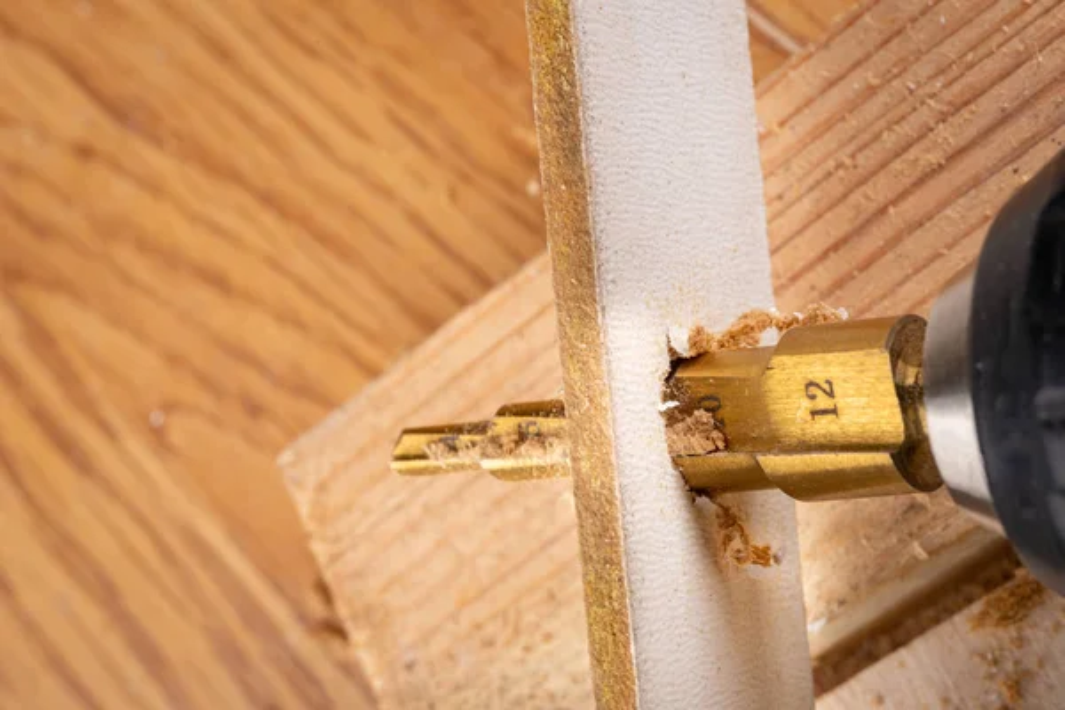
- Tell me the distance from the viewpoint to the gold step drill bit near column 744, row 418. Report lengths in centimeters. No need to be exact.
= 13
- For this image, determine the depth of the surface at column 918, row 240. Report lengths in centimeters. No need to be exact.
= 15
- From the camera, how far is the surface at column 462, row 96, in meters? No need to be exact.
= 0.19
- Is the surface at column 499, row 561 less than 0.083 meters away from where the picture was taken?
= nope
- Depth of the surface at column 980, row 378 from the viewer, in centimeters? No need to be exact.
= 11
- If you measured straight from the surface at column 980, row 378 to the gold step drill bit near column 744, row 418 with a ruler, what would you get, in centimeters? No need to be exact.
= 2
